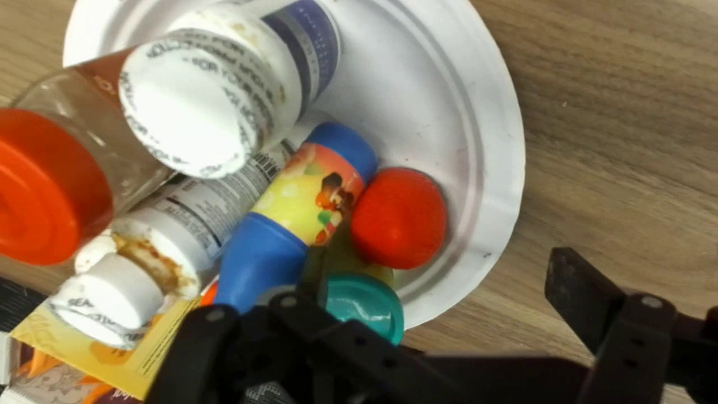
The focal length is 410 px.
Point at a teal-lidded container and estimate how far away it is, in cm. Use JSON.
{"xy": [365, 305], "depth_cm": 17.3}
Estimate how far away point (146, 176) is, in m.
0.13
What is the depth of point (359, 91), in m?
0.18
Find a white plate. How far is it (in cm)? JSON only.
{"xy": [499, 146], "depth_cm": 16.2}
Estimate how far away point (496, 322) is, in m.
0.24
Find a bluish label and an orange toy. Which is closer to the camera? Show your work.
Bluish label: at (313, 45), depth ≈ 14.2 cm
Orange toy: at (399, 219), depth ≈ 16.9 cm
Comparison: 14.2 < 16.9
Closer to the camera: bluish label
